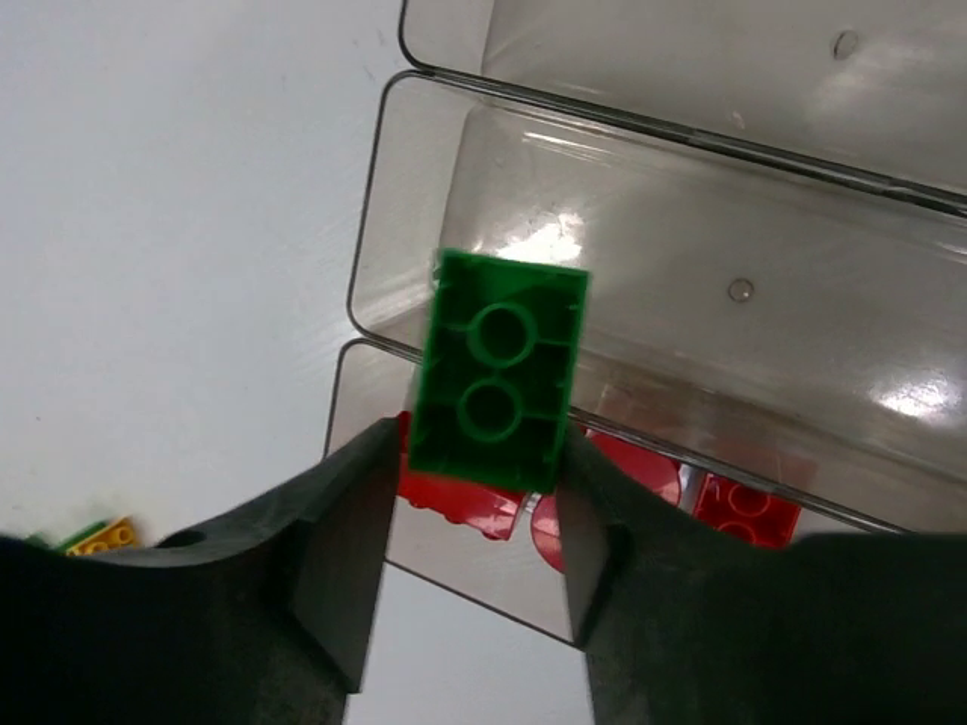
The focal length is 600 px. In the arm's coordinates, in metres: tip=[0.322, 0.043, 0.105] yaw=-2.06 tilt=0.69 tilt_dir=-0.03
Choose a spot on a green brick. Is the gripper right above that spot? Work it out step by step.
Green brick: at (505, 320)
Spot straight below the gripper: (473, 434)
Gap right in the image ≈ 0.010 m
Gap up in the image ≈ 0.030 m
Image right, in the arm's axes = (cos(yaw), sin(yaw)) = (cos(-2.06), sin(-2.06)) = (-0.470, -0.883)
Image up, in the arm's axes = (-sin(yaw), cos(yaw)) = (0.883, -0.470)
Move = gap right · image right + gap up · image up = 0.010 · (-0.470, -0.883) + 0.030 · (0.883, -0.470) = (0.022, -0.023) m
Target = tip + move = (0.322, 0.043) + (0.022, -0.023) = (0.344, 0.020) m
Length of the move = √(0.022² + (-0.023)²) = 0.032 m
Lined up (within 0.02 m)? 0.032 ≥ 0.02, so no
